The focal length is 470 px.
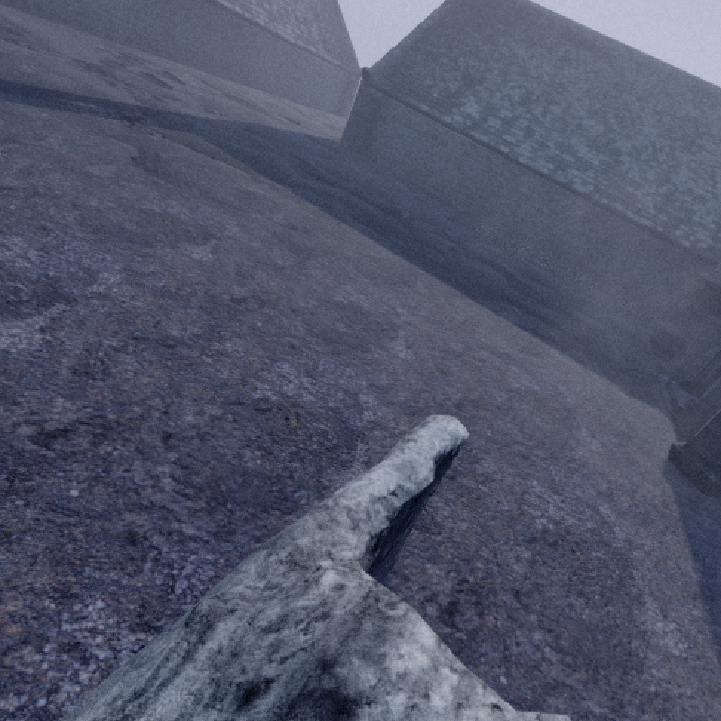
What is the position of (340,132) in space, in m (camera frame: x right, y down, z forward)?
(-1.08, -12.81, 28.50)

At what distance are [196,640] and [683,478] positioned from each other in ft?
28.5

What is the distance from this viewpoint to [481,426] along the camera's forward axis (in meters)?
6.29

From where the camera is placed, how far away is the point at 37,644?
96.1 inches

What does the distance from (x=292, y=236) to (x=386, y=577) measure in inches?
297

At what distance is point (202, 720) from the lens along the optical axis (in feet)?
3.02

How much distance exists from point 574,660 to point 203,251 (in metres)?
6.95

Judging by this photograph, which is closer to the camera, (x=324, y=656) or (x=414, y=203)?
(x=324, y=656)

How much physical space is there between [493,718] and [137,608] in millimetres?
2491

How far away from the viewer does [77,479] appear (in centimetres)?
336

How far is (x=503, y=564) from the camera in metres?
4.25

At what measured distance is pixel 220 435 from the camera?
14.0 ft

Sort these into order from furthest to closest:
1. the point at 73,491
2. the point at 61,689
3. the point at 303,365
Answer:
the point at 303,365 → the point at 73,491 → the point at 61,689

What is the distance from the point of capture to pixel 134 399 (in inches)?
167

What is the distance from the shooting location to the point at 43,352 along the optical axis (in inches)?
170

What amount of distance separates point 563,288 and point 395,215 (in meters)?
6.69

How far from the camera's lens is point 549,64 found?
23.6m

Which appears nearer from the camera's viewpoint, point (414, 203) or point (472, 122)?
point (414, 203)

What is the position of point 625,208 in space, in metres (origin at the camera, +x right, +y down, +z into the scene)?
(11.10, -6.27, 20.14)

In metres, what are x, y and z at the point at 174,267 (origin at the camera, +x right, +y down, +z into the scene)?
(-2.49, -1.21, 6.63)

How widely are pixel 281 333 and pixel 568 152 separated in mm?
20262

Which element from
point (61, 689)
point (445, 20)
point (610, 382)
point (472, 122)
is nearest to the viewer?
point (61, 689)

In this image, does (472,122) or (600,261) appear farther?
(472,122)
